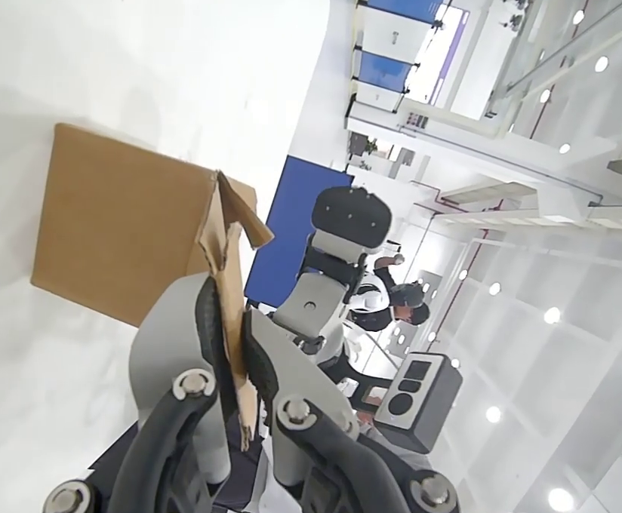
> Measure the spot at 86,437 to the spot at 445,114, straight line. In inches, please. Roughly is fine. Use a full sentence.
From the spot at 86,437 to the spot at 445,114 it is 269 inches.
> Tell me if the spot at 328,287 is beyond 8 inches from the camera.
Yes
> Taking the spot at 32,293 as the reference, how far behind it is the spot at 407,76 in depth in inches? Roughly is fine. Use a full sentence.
Relative to the camera, the spot at 407,76 is deeper than the spot at 32,293 by 222 inches.
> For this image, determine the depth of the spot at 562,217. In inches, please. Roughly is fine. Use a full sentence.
From the viewpoint of this photo, the spot at 562,217 is 220 inches away.
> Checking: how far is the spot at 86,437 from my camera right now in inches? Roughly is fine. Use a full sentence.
The spot at 86,437 lies at roughly 10 inches from the camera.
